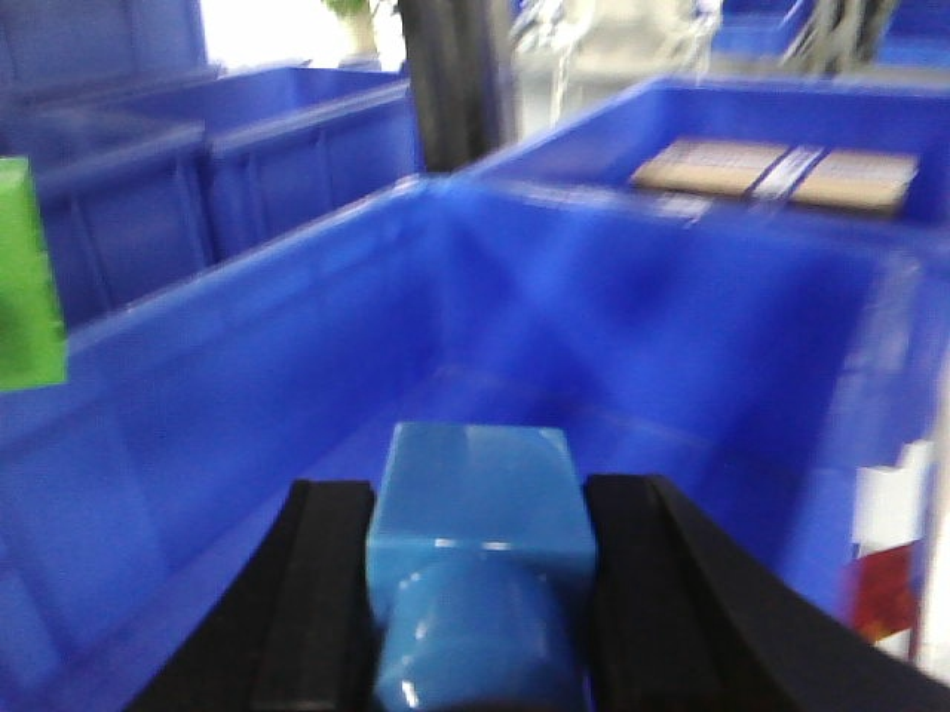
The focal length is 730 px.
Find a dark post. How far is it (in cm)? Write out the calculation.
Pixel: (454, 82)
Edges: (412, 86), (511, 80)
Apparent size = √((511 - 412)² + (86 - 80)²) = 99 px
Physical size ≈ 11.0 cm
Distance = focal length × physical size / apparent size = 730 × 11.0 / 99 = 81.1 cm
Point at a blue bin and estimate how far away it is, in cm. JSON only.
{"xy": [667, 327], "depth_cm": 49.5}
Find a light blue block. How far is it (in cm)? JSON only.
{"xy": [483, 463], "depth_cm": 10.9}
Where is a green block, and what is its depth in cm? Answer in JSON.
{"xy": [25, 282], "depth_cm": 21.5}
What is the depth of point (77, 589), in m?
0.36
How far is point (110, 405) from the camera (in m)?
0.34
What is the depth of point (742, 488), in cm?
47.8
